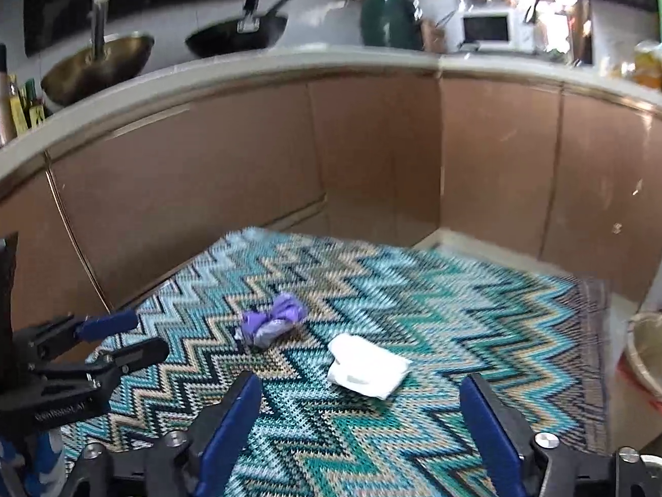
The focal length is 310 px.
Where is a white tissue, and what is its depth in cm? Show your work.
Pixel: (366, 369)
Opposite edges: (332, 353), (401, 382)
Apparent span = sqrt((401 - 332)^2 + (382 - 353)^2) = 75 px
Physical span ≈ 6.6 cm
Distance from the camera = focal length * physical span / apparent span = 310 * 6.6 / 75 = 27.3 cm
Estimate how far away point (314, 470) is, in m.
0.204
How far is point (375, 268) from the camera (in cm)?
39.7
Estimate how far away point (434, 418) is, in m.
0.232
